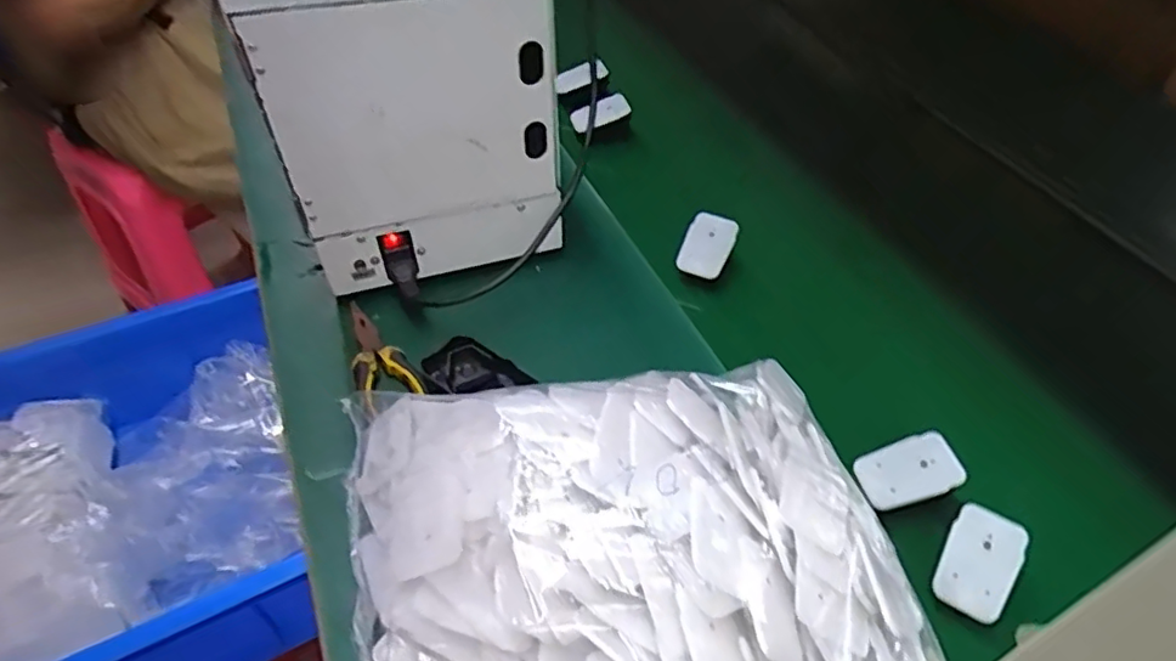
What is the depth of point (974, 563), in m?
0.448
